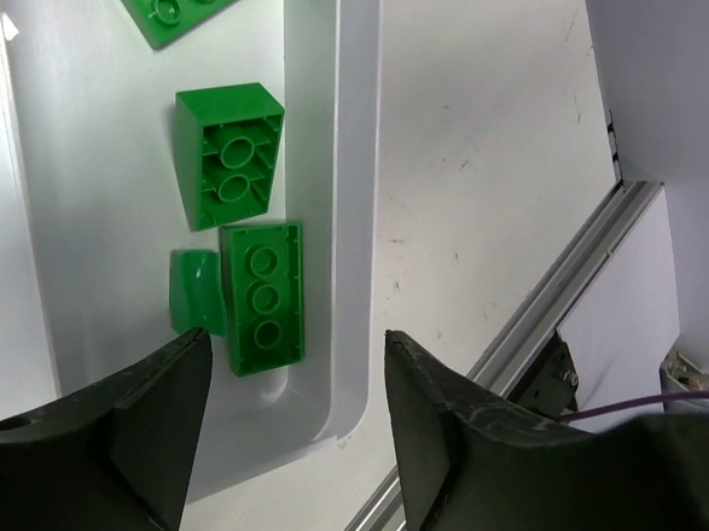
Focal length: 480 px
The gripper backs away from the green lego @ (262, 255) by moving to the right.
The photo shows the green lego @ (262, 255), relative to the white tray @ (96, 89), on the right.
Horizontal side of the green brick @ (197, 305) where the fingertips appear: right
The white tray @ (96, 89) is the target; the vertical direction the green lego @ (262, 255) needs to travel in the image is up.
The vertical direction in the picture that takes the white tray @ (96, 89) to the green brick @ (197, 305) is down.
